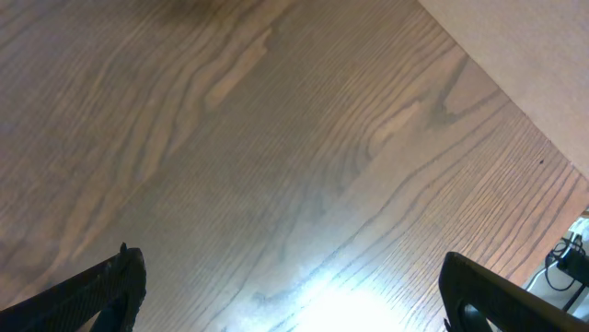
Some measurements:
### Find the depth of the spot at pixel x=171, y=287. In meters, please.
Approximately 0.340 meters

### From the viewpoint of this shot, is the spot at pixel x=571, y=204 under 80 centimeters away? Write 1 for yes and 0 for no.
1

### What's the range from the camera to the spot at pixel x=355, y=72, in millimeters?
Approximately 364 millimeters

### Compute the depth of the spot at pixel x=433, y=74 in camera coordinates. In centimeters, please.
Approximately 37.7 centimeters

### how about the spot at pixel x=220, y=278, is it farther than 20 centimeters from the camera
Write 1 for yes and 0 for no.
1

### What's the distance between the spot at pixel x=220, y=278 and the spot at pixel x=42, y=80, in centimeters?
Approximately 29.3 centimeters

